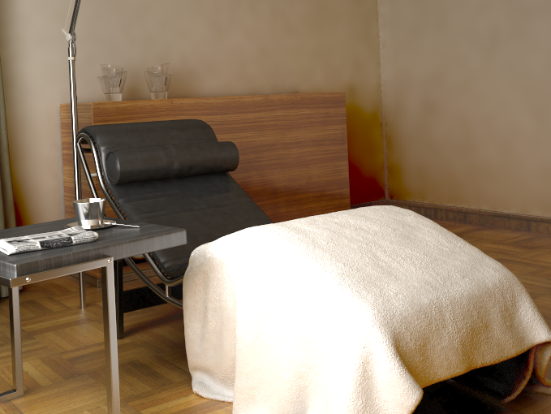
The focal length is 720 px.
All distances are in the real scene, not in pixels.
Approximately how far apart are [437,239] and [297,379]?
0.57 metres

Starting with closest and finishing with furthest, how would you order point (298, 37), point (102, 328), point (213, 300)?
point (213, 300) → point (102, 328) → point (298, 37)

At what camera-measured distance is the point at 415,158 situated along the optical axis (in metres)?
5.08

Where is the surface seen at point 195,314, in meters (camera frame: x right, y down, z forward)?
(-0.25, 0.33, 2.26)

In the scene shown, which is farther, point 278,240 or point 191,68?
point 191,68

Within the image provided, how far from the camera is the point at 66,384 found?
2360 mm

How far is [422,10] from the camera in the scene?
190 inches

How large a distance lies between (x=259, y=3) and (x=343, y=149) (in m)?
1.08

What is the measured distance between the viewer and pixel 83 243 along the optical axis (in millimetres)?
1896

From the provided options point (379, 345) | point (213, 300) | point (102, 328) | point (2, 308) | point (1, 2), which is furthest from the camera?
point (1, 2)

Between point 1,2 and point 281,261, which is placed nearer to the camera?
point 281,261

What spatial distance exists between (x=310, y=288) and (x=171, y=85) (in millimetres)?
2582

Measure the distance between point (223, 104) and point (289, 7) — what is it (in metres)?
1.14

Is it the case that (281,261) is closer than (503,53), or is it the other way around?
(281,261)

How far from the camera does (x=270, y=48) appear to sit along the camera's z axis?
457 cm

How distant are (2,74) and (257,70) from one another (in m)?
1.70

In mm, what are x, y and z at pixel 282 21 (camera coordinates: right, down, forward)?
(50, -1214, 4608)

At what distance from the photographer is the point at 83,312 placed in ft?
10.3

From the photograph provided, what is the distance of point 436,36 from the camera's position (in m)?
4.76

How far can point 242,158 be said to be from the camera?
397cm

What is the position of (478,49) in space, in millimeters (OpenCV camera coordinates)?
(1298, -1004, 4528)

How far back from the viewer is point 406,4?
4.92 metres

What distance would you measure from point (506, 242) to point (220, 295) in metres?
2.49
